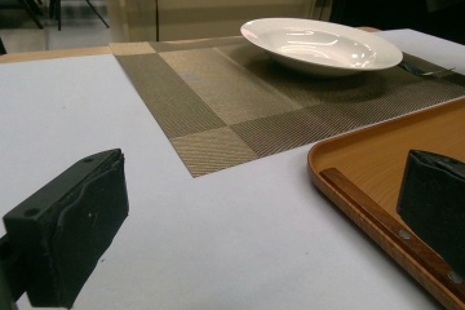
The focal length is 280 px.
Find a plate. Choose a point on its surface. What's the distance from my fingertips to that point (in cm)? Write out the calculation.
Where the fingertips would meet: pixel (256, 173), depth ~ 11.4 cm
Plate: pixel (324, 48), depth ~ 43.2 cm
Forward = object depth - fingertip depth = 43.2 - 11.4 = 31.8 cm
Right of the fingertips ~ 13.3 cm
Down from the fingertips ~ -17.3 cm
Distance = sqrt(forward**2 + right**2 + down**2) = sqrt(31.8**2 + 13.3**2 + (-17.3)**2) = 38.6 cm
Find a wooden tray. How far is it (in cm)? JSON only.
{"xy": [457, 129], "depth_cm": 27.7}
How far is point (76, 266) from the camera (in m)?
0.066
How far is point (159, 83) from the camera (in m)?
0.312
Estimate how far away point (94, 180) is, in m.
0.073
